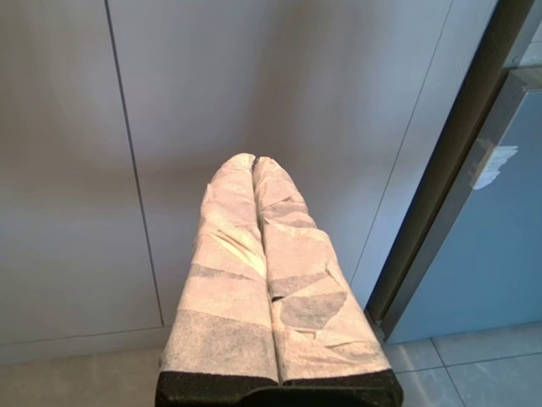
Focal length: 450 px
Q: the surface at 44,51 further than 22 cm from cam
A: Yes
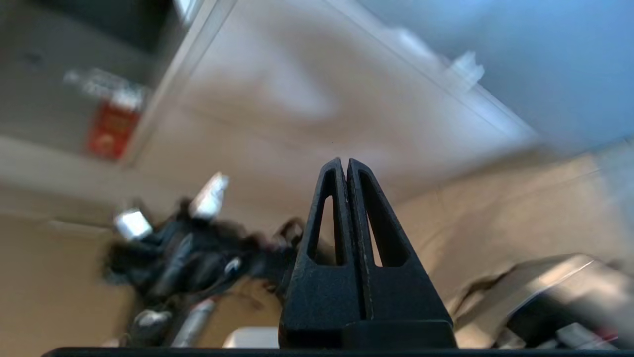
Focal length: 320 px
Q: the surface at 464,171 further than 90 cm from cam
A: Yes
